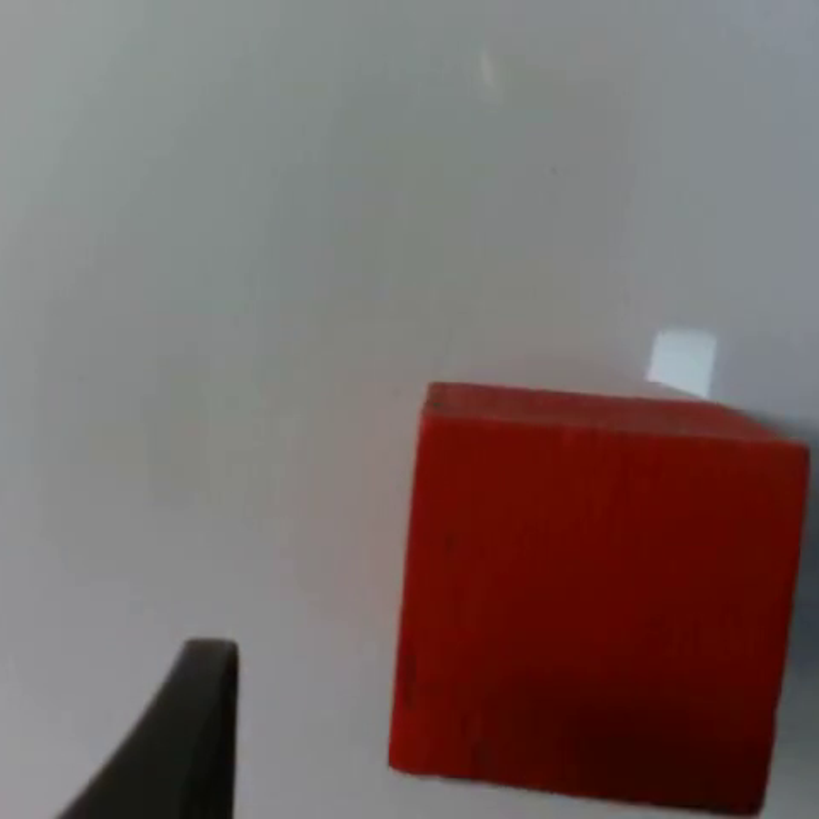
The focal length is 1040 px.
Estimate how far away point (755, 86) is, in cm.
17.1
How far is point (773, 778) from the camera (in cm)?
18.3
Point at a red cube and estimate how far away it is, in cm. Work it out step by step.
Pixel: (604, 562)
Opposite edges: (407, 572), (789, 615)
Size in pixels = √((789 − 407)² + (615 − 572)²) = 384 px
Actual size ≈ 4.6 cm
Depth = focal length × actual size / size in pixels = 1040 × 4.6 / 384 = 12.5 cm
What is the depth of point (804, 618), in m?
0.179
